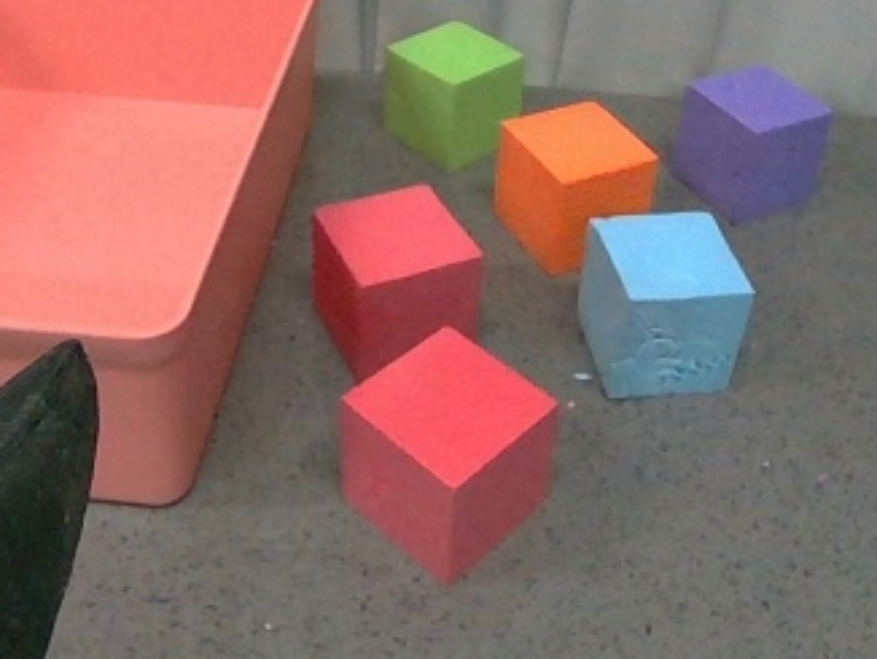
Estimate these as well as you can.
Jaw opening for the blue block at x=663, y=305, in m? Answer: About 0.082 meters across.
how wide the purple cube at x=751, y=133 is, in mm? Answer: My estimate is 83 millimeters.
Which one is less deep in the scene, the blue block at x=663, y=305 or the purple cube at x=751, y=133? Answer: the blue block
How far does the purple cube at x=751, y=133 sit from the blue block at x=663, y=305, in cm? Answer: About 16.0 centimeters.
